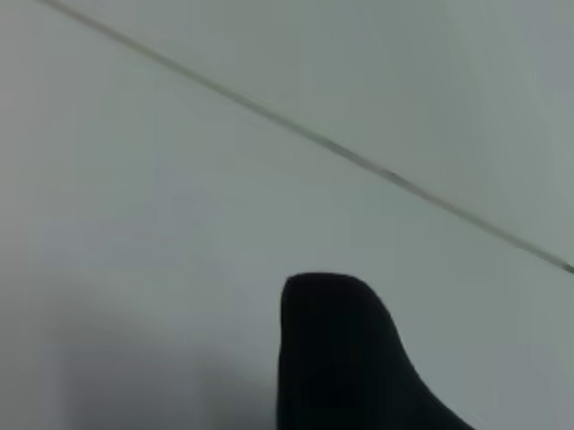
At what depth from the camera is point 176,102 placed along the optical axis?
329 millimetres

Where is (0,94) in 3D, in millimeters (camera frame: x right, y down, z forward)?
(-65, -27, 275)

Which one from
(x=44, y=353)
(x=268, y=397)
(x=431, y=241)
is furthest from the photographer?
(x=431, y=241)

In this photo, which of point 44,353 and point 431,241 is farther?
point 431,241

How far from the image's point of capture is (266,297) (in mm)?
305

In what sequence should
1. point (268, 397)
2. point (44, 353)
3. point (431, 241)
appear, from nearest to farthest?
point (44, 353) < point (268, 397) < point (431, 241)

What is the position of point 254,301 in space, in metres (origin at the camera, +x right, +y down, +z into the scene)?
(-0.008, 0.021, 0.300)

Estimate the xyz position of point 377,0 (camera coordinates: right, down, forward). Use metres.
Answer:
(0.037, -0.087, 0.490)

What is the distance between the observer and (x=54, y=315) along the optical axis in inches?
9.64

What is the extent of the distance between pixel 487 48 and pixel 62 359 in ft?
1.177

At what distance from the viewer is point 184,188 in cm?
30.7

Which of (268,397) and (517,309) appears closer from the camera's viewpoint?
(268,397)

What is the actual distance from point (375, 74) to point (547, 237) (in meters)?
0.095

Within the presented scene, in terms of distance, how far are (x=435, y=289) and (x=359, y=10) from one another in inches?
5.52

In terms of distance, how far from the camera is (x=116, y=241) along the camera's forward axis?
0.274 m

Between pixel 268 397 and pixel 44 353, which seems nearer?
pixel 44 353

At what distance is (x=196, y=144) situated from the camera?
1.065ft

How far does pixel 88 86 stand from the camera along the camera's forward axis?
30.3cm

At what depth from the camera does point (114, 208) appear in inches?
11.06

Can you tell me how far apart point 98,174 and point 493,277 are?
0.570 ft

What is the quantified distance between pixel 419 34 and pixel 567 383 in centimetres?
16.7

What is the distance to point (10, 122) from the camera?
27.2 cm

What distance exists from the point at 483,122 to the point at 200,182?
8.29 inches
